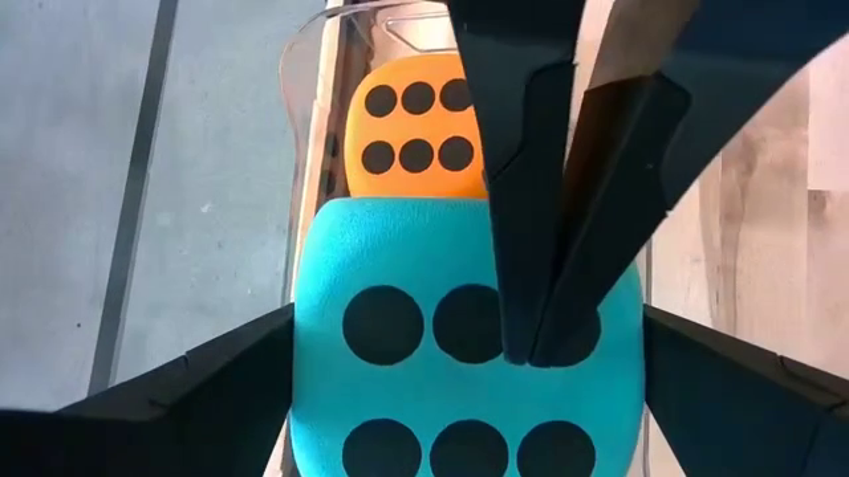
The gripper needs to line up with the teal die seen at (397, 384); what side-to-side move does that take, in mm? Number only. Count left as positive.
17

